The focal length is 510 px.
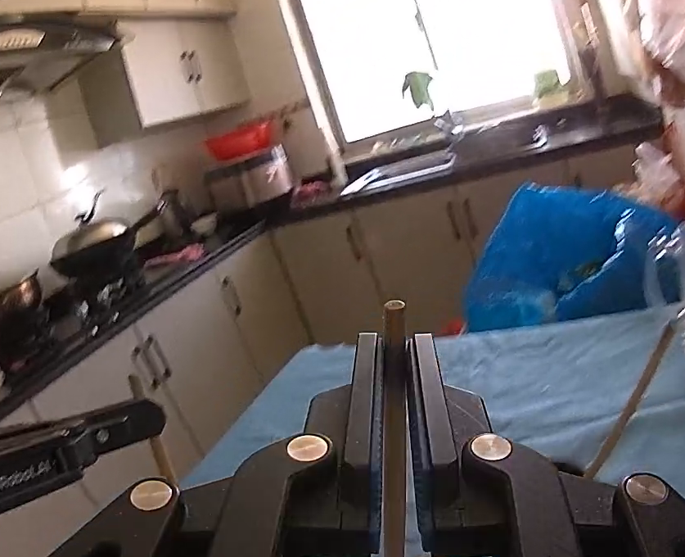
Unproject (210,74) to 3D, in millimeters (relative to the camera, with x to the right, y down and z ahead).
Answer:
(-603, -889, 2054)

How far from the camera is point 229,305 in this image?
1.641 m

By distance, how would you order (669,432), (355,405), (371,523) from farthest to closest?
1. (669,432)
2. (355,405)
3. (371,523)

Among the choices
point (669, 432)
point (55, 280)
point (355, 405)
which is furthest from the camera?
point (55, 280)

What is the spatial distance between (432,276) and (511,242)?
2.794 ft

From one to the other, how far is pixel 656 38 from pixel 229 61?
6.614 feet

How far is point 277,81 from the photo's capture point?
2.217 meters

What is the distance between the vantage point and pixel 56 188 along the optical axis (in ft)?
5.373

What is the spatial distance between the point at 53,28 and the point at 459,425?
154.5 centimetres

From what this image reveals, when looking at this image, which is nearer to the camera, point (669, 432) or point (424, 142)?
point (669, 432)

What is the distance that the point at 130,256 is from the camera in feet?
5.033

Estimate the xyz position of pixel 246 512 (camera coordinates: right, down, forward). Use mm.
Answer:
(-14, 34, 67)

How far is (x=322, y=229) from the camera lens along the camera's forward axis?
5.944 feet

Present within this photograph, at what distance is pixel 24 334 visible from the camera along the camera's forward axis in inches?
45.81

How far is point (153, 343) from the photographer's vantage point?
1.323 m

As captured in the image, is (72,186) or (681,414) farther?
(72,186)

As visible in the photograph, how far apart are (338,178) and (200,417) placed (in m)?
1.082

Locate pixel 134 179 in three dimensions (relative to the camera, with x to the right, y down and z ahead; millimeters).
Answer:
(-898, -399, 1998)

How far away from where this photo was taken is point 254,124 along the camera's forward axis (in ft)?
7.132

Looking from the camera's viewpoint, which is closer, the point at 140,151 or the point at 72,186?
the point at 72,186

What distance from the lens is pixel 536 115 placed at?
6.019 feet

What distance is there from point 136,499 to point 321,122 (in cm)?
227.0

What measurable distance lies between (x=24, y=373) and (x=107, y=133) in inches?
44.01
